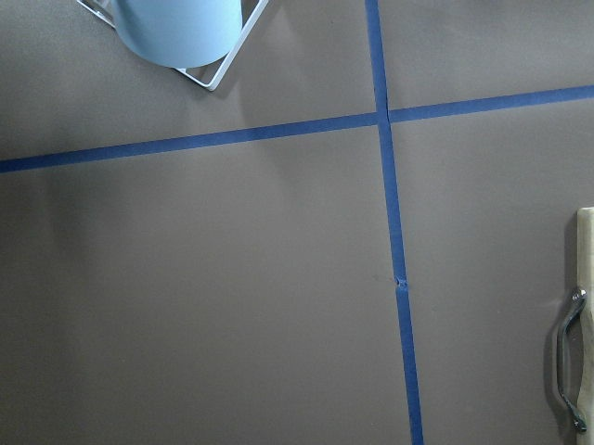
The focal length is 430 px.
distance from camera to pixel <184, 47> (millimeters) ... 238
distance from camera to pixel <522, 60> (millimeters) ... 334
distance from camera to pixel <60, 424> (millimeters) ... 369
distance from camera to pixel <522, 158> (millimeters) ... 339
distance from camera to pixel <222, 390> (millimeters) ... 362
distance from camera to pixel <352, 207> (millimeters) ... 347
